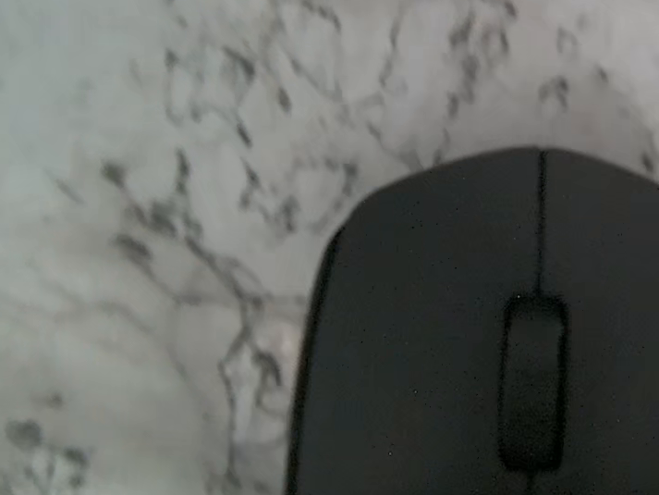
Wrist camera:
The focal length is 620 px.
Could you check which is nearer to the camera, the point at x=575, y=12 or the point at x=239, y=281?
point at x=575, y=12
So how far is the point at x=91, y=216 from the point at x=239, y=281, in m? Leave out the unit.
0.021
Give me the range from the camera to the point at x=91, y=216. Answer in m. Leave out the unit.
0.093
What distance is the point at x=264, y=157 from the camera at, in m? Leave out the unit.
0.085
How far away does the point at x=144, y=267 sit from the point where this was shot, in m? Leave out the unit.
0.093
What's the 3D distance the point at x=575, y=12 to the point at x=144, y=267, in m? Leave out the unit.
0.065
Depth of the point at x=120, y=258 from the viewer, in m? Leave out the unit.
0.094
Work out how far the point at x=526, y=93 is from the camera's viewpoint. Answer in m. Leave out the unit.
0.074
